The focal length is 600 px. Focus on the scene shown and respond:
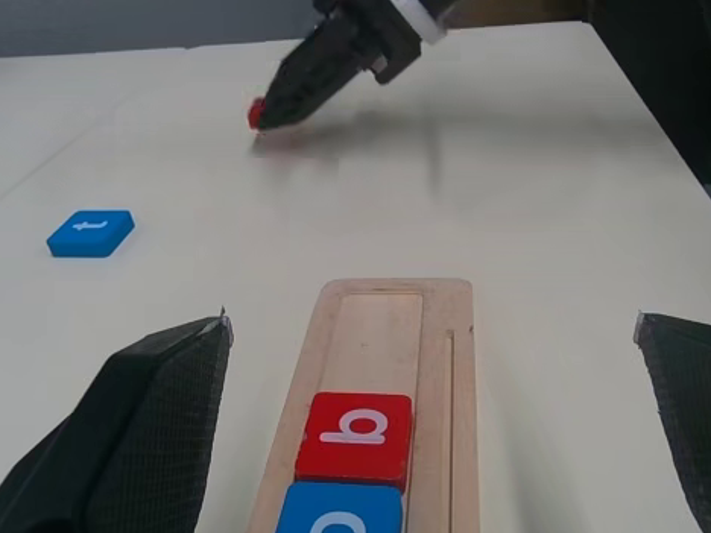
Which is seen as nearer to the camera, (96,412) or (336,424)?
(96,412)

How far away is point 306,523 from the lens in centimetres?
14.9

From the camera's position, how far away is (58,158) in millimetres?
441

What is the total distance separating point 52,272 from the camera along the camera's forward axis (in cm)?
31.2

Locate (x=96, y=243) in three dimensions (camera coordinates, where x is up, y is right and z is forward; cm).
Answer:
(1.2, -13.4, 31.7)

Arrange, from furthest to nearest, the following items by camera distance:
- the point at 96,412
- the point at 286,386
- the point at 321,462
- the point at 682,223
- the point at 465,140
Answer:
the point at 465,140 > the point at 682,223 > the point at 286,386 > the point at 321,462 > the point at 96,412

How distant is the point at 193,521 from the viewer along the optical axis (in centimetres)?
8.6

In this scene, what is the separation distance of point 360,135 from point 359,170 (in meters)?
0.05

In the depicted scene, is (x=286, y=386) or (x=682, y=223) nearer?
(x=286, y=386)

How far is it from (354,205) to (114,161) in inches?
7.65

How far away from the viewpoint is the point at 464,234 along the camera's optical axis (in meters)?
0.30

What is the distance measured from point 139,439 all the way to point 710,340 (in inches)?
3.01

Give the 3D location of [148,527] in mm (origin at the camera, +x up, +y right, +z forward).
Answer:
(-31, -25, 71)

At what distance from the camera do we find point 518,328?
0.769 feet

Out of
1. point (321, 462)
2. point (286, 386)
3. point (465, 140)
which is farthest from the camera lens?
point (465, 140)

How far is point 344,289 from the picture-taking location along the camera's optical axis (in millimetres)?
265

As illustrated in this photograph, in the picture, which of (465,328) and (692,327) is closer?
(692,327)

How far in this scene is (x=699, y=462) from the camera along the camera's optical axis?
8.2 centimetres

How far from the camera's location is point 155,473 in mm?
73

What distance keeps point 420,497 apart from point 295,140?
0.30 metres

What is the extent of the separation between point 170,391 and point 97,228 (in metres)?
0.28

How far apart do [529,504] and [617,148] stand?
26.5cm

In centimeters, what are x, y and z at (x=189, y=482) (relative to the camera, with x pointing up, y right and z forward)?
(-3.1, -2.3, 8.4)
